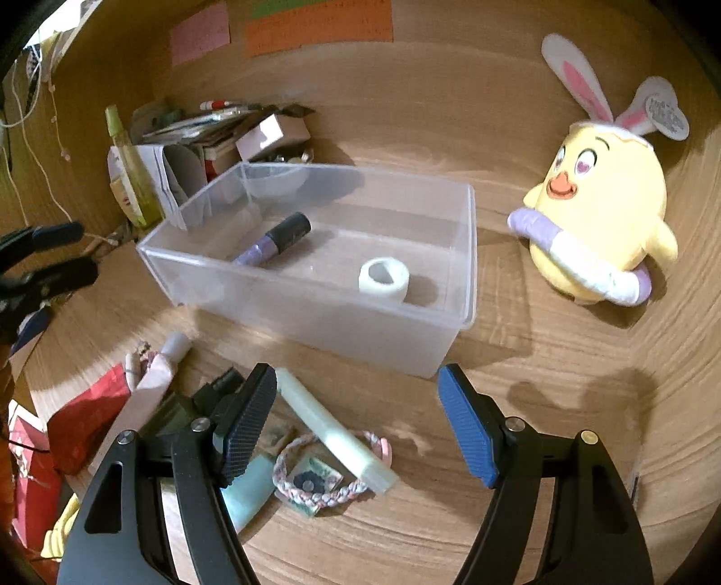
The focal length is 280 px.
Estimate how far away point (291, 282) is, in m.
0.149
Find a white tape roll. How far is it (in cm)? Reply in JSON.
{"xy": [384, 277], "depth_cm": 22.7}
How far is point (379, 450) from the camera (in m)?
0.143
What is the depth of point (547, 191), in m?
0.200
